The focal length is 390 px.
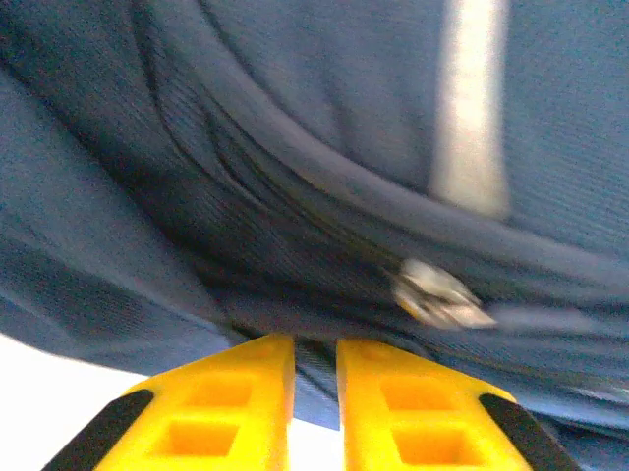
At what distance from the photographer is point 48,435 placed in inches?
4.58

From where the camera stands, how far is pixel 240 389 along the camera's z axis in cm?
7.1

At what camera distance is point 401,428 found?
57 millimetres

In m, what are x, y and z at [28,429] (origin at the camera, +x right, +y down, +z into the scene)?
(-0.085, 0.059, 0.114)

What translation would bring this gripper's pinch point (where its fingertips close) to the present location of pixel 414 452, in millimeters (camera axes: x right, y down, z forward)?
(15, 4, -36)

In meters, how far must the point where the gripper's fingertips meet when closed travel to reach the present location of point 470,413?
0.043

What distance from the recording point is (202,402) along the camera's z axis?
70mm

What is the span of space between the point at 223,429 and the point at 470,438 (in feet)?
0.120

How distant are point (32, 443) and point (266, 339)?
89mm

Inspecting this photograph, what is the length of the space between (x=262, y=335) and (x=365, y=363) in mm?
25

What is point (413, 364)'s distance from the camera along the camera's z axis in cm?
7.4

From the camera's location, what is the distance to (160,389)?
65 mm

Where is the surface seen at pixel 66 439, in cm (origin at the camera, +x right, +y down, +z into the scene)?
(-7.7, 6.4, 11.8)

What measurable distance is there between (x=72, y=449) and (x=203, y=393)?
2.2cm

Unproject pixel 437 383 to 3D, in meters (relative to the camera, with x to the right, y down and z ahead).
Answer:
(0.022, 0.027, 0.068)

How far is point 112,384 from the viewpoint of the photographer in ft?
0.405

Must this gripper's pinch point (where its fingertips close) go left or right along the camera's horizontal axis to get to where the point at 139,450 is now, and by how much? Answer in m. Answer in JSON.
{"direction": "left", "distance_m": 0.024}

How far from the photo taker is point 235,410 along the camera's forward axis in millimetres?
60

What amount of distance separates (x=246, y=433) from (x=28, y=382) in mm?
97

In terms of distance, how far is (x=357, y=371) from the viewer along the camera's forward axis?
7.2 centimetres
